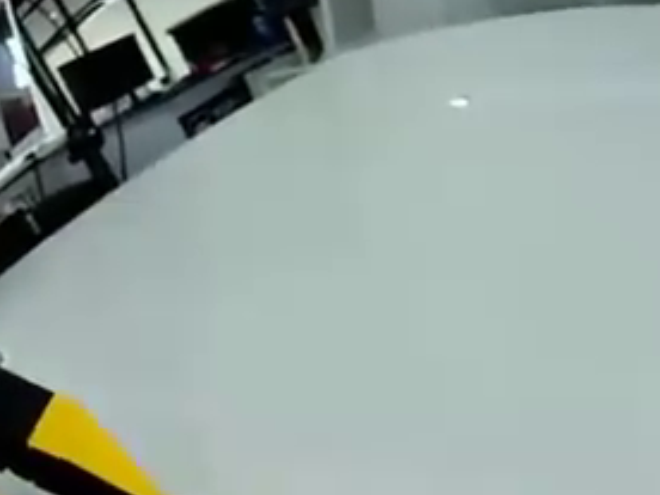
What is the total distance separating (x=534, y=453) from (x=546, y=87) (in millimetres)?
401

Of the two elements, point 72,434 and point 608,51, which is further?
point 608,51

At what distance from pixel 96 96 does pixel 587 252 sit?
2540mm

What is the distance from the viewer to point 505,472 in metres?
0.132

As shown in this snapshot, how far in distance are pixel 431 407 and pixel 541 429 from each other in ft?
0.130

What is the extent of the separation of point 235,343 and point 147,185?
0.451m

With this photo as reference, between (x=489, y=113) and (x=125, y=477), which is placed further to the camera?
(x=489, y=113)

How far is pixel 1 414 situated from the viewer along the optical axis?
11.7 cm

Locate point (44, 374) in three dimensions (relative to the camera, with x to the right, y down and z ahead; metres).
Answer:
(-0.175, 0.077, 0.269)

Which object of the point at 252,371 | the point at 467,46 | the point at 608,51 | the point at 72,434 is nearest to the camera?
the point at 72,434

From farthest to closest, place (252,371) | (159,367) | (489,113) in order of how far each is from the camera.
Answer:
1. (489,113)
2. (159,367)
3. (252,371)

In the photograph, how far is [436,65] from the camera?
0.662m

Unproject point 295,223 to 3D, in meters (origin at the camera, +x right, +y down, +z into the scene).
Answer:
(-0.023, -0.016, 0.339)

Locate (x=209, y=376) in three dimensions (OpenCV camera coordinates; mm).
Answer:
(-54, 58, 219)

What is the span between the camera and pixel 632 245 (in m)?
0.204

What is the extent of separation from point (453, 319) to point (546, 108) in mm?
270

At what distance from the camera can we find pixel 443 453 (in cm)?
14.6

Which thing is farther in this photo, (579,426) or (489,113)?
(489,113)

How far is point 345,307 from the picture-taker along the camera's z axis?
0.768ft

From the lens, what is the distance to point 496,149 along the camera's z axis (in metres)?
0.344

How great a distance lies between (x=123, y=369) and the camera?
24.7 cm

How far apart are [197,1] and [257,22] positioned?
4.232ft

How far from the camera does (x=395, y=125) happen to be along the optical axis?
469 mm
